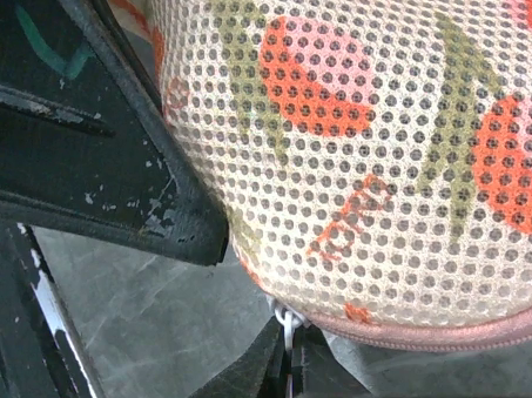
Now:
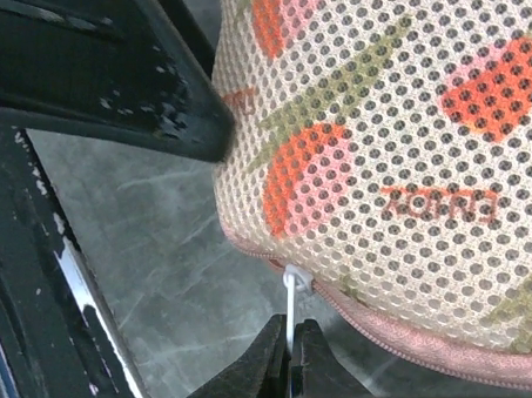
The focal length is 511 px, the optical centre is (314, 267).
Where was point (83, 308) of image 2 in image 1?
[55, 332]
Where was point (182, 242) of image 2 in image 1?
[139, 270]
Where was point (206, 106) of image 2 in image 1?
moved
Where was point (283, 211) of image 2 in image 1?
hidden
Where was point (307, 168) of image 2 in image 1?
hidden
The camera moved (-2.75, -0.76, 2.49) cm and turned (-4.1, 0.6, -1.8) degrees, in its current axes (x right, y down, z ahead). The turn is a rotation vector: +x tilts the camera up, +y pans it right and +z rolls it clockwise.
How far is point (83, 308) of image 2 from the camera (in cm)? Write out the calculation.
Same point in image 1: (55, 332)
Lens distortion: small
Corrected for the turn = (55, 332) rotated by (4.1, -0.6, 1.8) degrees = (48, 287)
Disparity in x = 48 - 83 = -35 px
Pixels from centre = 48 - 314 = -266 px
Depth = (focal length · move right - pixels from centre · move ahead) / disparity = (511 · (-2.75) - (-266) · 2.49) / (-35) = (-1405.25 - (-662.34)) / (-35) = -742.91 / (-35) = 21.2 cm
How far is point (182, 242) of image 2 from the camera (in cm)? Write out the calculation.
Same point in image 1: (139, 270)
Lens distortion: small
Corrected for the turn = (139, 270) rotated by (4.1, -0.6, 1.8) degrees = (133, 228)
Disparity in x = 133 - 182 = -49 px
Pixels from centre = 133 - 314 = -181 px
Depth = (focal length · move right - pixels from centre · move ahead) / disparity = (511 · (-2.75) - (-181) · 2.49) / (-49) = (-1405.25 - (-450.69)) / (-49) = -954.56 / (-49) = 19.5 cm
